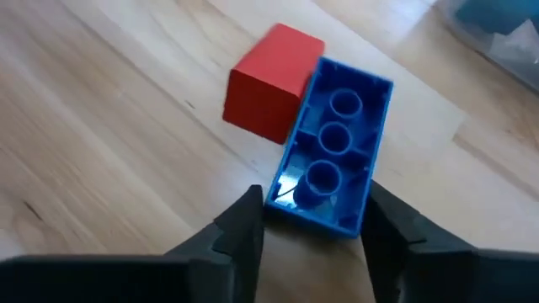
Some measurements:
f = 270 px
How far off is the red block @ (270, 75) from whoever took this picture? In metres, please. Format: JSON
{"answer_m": 0.101}
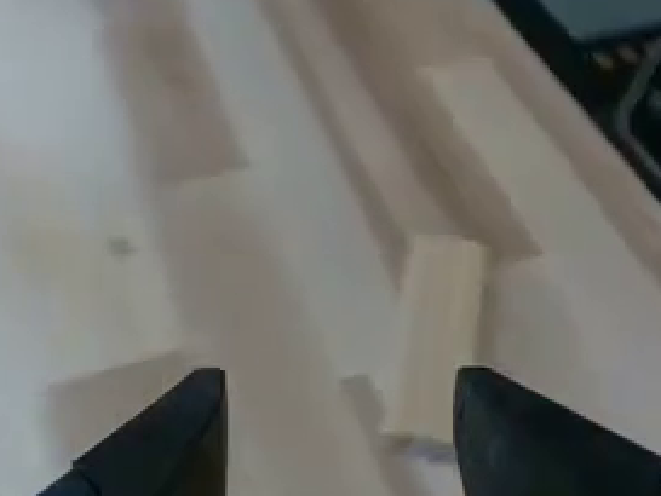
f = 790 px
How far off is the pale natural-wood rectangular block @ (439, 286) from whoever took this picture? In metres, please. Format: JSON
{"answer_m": 0.254}
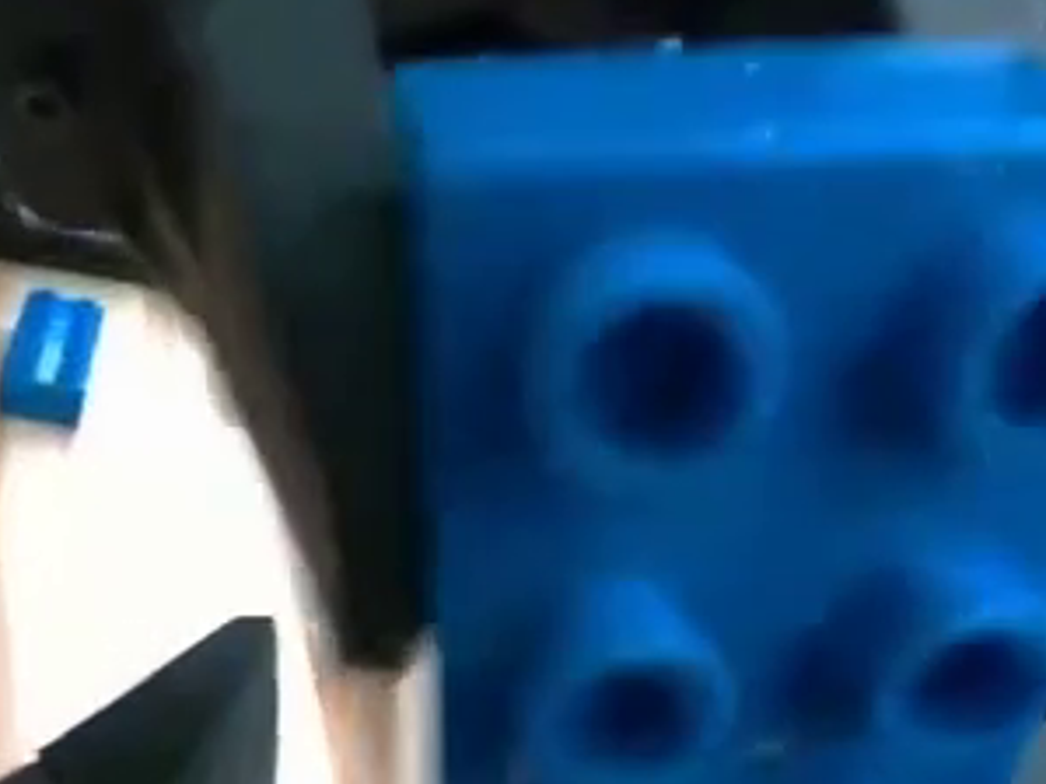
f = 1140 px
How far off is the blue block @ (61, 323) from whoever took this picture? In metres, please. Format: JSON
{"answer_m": 0.456}
